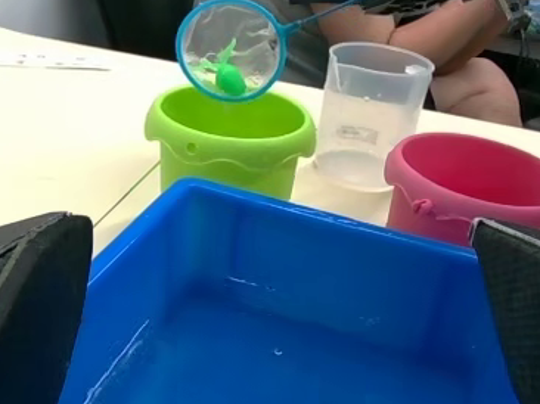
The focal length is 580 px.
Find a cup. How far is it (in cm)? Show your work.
Position in the image: (378, 81)
Endpoints: (323, 105), (414, 128)
Size in the image = √((414 − 323)² + (128 − 105)²) = 94 px
Physical size ≈ 8.5 cm
Depth = focal length × physical size / size in the image = 580 × 8.5 / 94 = 52.4 cm
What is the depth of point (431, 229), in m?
0.344
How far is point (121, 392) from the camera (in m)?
0.280
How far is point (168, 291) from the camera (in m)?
0.321
